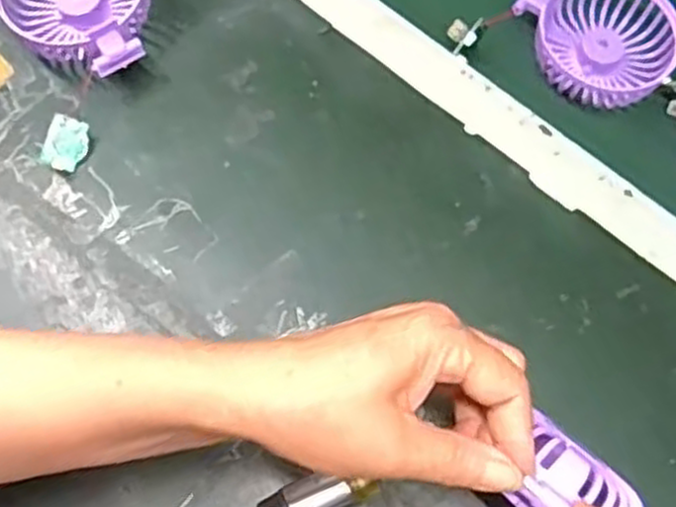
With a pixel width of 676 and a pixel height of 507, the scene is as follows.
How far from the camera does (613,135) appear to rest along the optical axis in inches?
20.41

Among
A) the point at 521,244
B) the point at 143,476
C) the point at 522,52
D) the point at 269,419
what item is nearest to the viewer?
the point at 269,419

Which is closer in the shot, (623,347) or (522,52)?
(623,347)

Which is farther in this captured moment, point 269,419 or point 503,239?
point 503,239

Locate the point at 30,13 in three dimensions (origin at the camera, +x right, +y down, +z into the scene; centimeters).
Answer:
(-19.2, -15.0, 50.0)

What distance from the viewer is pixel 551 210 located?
0.47 meters

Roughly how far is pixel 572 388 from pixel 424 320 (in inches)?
6.55

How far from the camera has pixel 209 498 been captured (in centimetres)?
41.4

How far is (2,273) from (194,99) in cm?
15.2

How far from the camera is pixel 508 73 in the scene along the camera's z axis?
20.56 inches

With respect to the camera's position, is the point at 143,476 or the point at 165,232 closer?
the point at 143,476

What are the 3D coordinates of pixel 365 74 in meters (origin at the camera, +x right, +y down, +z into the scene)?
(0.017, -0.111, 0.495)

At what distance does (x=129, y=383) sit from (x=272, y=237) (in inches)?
6.68

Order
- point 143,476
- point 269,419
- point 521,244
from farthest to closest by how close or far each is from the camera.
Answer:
point 521,244 → point 143,476 → point 269,419

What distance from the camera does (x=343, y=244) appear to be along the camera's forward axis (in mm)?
459

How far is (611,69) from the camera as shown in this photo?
518 millimetres

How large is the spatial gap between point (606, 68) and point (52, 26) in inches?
13.94

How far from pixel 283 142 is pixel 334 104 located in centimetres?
4.0

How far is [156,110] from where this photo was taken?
0.49 meters

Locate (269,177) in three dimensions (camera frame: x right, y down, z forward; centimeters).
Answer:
(-4.1, -4.5, 47.4)

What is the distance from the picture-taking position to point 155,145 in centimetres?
47.8

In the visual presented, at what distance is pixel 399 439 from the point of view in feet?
0.97

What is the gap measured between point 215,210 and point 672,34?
0.32m
